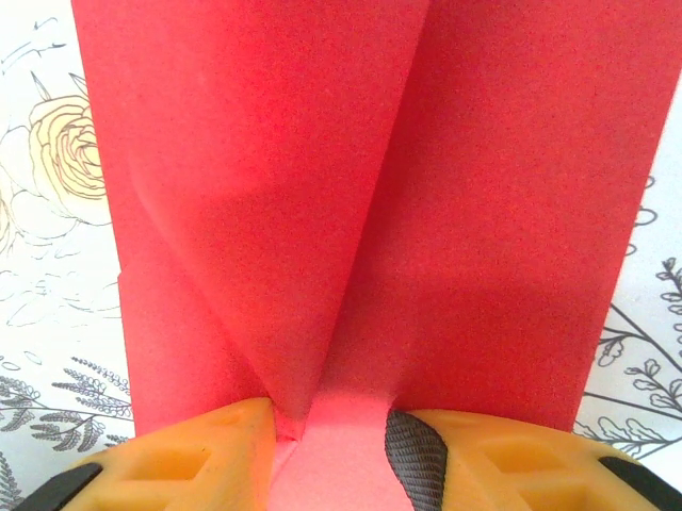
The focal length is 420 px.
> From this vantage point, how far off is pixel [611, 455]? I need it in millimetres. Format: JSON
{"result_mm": 63}
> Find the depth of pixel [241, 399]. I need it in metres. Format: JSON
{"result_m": 0.093}
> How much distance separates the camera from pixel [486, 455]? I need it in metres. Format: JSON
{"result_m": 0.065}
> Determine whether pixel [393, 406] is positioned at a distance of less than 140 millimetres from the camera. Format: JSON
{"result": true}
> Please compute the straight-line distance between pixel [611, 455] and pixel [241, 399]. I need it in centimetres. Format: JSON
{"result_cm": 7.1}
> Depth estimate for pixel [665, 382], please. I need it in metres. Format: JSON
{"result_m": 0.071}
